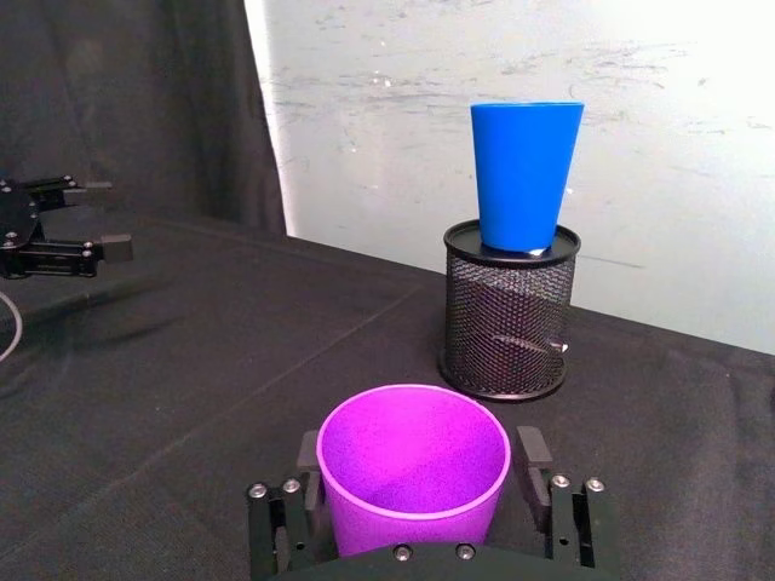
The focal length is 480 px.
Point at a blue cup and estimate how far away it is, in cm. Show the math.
Pixel: (523, 139)
Edges: (527, 103), (530, 251)
Apparent size = sqrt((530 - 527)**2 + (251 - 103)**2) = 148 px
True size ~ 8.5 cm
Distance from the camera = focal length * true size / apparent size = 480 * 8.5 / 148 = 27.6 cm
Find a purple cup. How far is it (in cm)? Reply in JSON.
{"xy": [413, 456], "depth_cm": 16.8}
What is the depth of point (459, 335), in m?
0.312
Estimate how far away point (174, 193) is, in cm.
87.7
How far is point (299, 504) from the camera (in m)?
0.132
